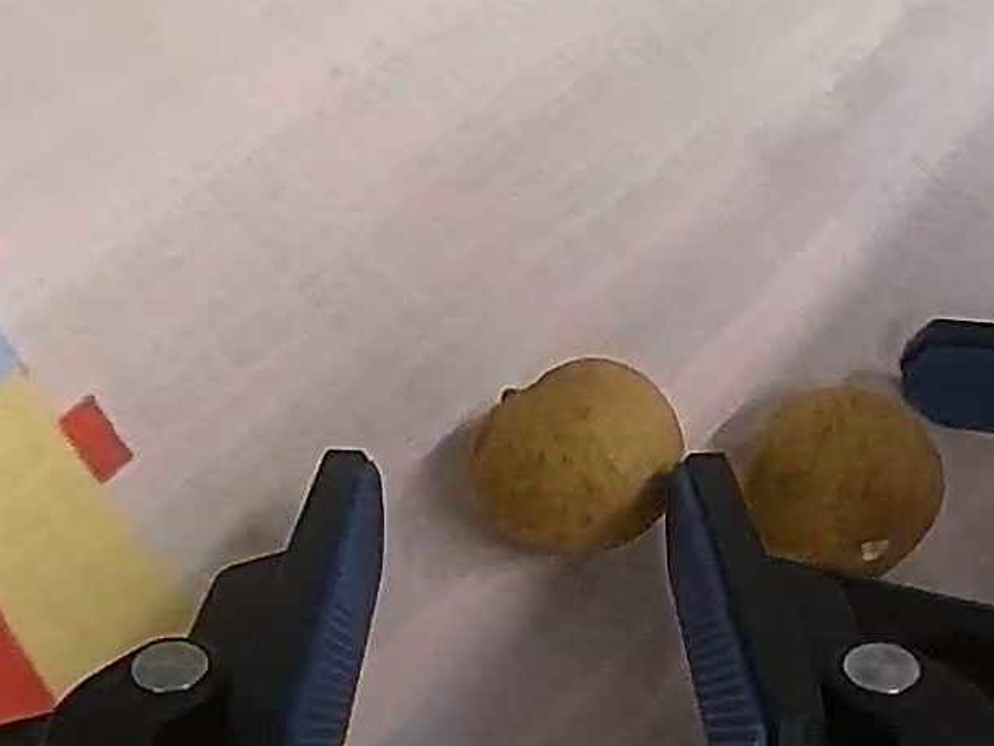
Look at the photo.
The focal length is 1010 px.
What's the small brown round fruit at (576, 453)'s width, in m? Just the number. 0.027
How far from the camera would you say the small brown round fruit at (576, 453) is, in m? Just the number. 0.122
